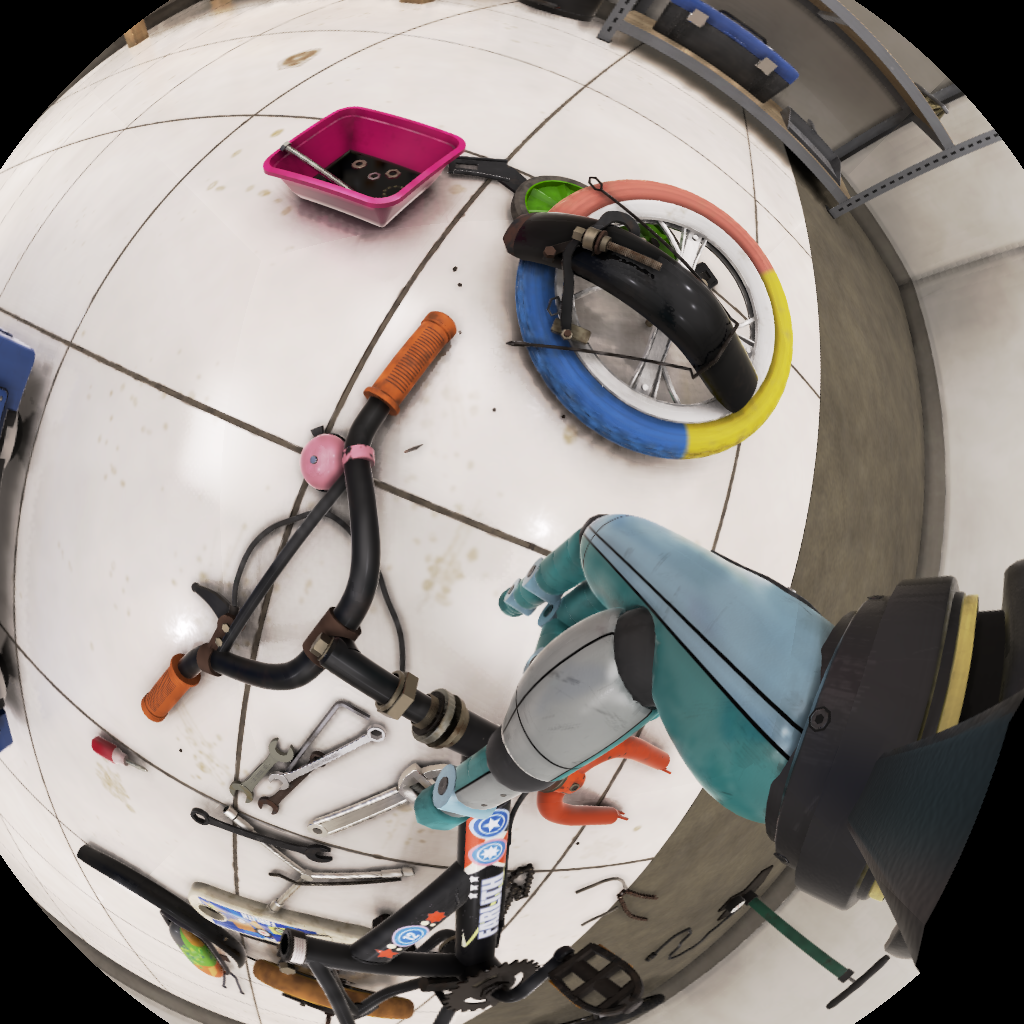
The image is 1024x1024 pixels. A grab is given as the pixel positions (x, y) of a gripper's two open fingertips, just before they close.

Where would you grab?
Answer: [[107, 730], [118, 765]]

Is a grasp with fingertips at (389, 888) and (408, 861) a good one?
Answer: No

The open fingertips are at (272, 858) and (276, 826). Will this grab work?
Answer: Yes

